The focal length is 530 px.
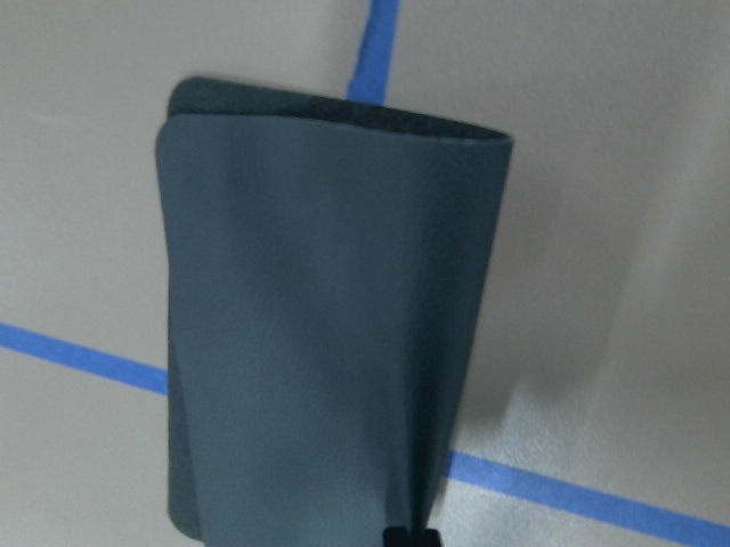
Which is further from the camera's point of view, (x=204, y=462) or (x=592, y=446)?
(x=204, y=462)

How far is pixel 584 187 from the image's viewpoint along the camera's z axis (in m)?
0.128

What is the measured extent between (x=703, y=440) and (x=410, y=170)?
0.107m

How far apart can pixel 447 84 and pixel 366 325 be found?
65mm

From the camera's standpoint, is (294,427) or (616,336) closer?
(616,336)

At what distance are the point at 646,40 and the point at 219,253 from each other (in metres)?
0.120

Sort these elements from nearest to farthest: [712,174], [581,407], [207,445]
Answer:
1. [712,174]
2. [581,407]
3. [207,445]

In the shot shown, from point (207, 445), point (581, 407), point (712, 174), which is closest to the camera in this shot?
point (712, 174)

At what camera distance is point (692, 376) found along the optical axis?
136 mm

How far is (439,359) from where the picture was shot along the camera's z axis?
0.142 m

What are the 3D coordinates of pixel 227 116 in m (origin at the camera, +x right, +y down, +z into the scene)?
(-0.037, -0.042, 0.142)

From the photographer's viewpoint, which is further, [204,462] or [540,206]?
[204,462]

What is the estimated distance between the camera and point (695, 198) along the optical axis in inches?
4.85

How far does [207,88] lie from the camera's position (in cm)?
14.3

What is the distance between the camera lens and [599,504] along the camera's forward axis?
0.509ft

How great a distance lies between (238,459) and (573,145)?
13.7cm

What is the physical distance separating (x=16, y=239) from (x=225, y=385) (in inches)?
3.50

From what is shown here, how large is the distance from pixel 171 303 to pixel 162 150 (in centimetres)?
4.7

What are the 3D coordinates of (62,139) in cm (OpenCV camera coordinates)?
(-9.3, -4.0, 16.1)

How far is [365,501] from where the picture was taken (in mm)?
158

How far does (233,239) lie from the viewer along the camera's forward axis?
0.150 metres

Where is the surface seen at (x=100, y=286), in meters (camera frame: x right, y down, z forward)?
(-0.088, 0.005, 0.176)

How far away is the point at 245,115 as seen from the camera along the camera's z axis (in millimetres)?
141
